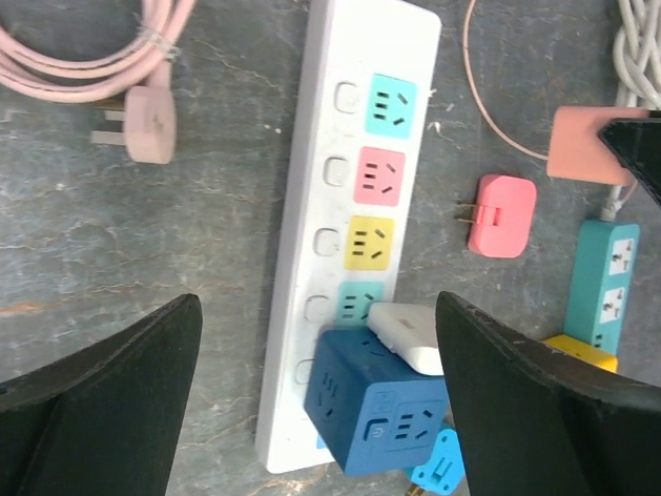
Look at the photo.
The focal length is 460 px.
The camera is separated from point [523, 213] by 0.373 m.
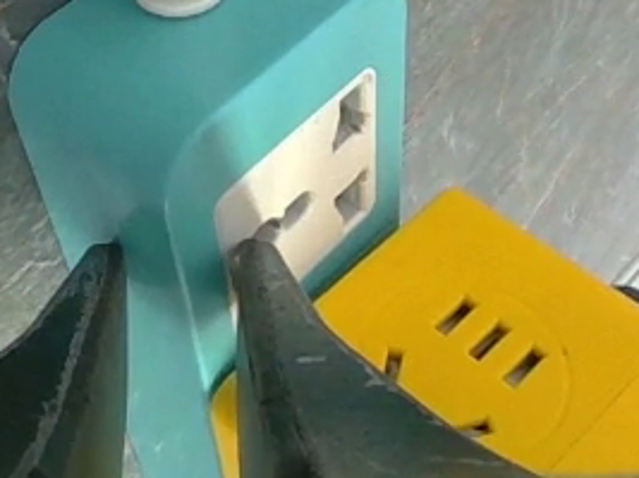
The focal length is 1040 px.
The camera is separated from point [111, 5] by 0.134 m.
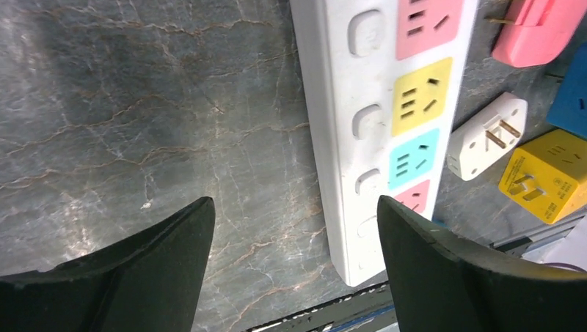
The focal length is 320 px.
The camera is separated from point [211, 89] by 0.138 m.
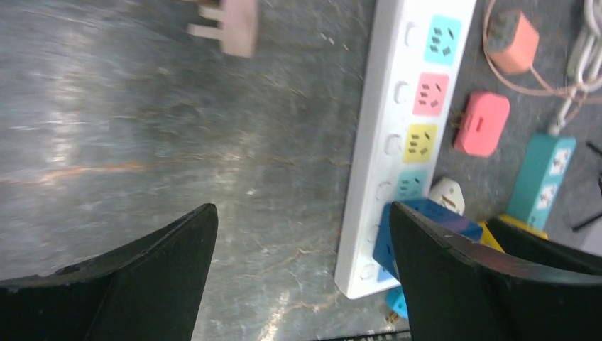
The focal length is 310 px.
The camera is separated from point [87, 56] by 0.171 m.
